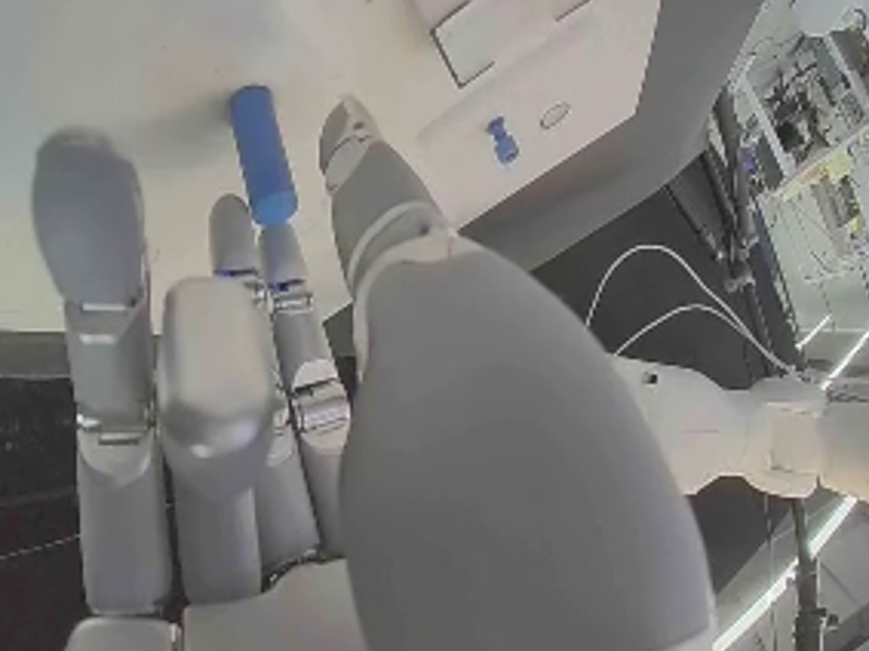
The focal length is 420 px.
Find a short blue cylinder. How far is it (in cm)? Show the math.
Position in the image: (259, 148)
Opposite edges: (245, 87), (279, 225)
Size in the image = √((279 − 245)² + (225 − 87)²) = 142 px
Real size ≈ 4.7 cm
Distance = focal length × real size ÷ size in the image = 420 × 4.7 ÷ 142 = 13.9 cm
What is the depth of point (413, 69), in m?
0.177
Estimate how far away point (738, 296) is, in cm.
61.0
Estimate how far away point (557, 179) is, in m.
0.383
